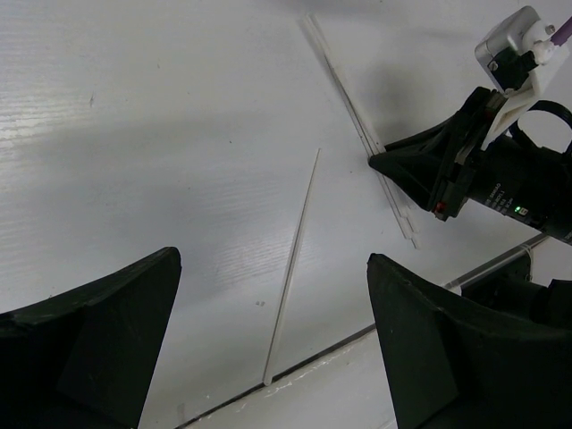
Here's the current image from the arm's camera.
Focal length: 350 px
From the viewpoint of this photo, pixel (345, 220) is 36.7 centimeters away.
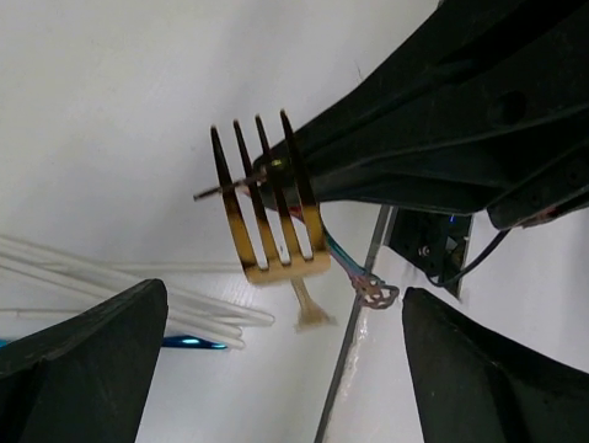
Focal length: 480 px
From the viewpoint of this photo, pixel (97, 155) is 35.1 centimeters away.
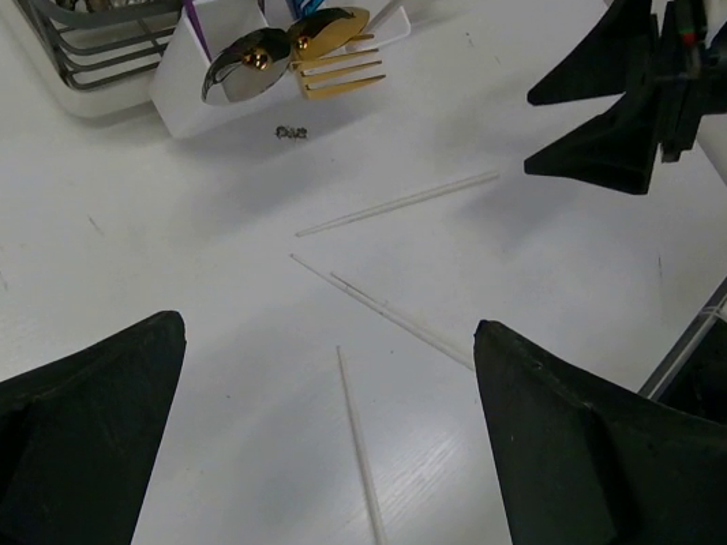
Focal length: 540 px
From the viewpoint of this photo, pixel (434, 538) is 40.3 centimeters away.
